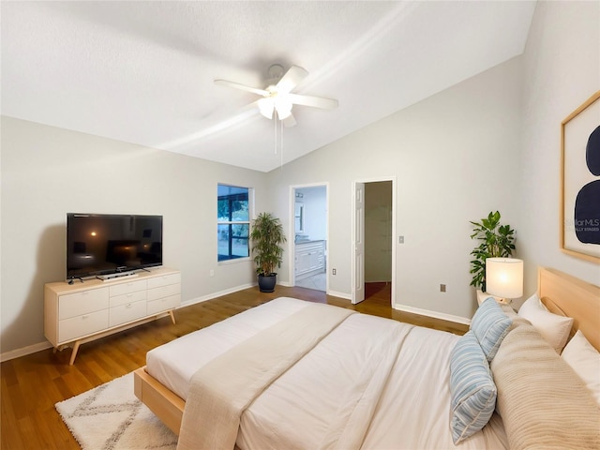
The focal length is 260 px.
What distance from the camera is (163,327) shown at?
3.33 meters

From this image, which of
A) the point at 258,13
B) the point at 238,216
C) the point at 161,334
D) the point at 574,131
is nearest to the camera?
the point at 574,131

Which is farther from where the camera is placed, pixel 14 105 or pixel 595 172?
pixel 14 105

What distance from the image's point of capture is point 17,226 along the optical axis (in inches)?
101

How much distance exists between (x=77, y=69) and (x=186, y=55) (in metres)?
0.91

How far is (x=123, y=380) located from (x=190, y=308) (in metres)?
1.75

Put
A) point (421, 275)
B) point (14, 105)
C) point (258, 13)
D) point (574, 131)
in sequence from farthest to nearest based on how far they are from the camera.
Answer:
1. point (421, 275)
2. point (14, 105)
3. point (258, 13)
4. point (574, 131)

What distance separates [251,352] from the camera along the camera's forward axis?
1.62 m

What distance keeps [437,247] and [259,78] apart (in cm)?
319

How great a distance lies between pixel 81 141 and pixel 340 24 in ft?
10.2

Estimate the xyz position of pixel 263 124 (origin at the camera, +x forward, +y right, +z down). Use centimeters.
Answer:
(371, -52, -146)

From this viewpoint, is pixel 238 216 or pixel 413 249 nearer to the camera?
pixel 413 249

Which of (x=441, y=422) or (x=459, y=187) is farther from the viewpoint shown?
(x=459, y=187)

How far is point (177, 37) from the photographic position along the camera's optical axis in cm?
208

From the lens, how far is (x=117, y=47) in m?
2.07

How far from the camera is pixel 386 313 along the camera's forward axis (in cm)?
385

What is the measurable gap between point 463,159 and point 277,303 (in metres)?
3.07

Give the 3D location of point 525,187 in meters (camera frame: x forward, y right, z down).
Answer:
(2.77, 2.44, -0.40)

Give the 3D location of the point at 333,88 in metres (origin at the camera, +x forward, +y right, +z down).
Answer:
(3.10, 0.40, -1.65)

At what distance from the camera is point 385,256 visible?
582cm

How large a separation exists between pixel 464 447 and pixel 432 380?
1.34 ft

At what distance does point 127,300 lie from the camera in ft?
9.57

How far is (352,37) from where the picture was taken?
238 cm
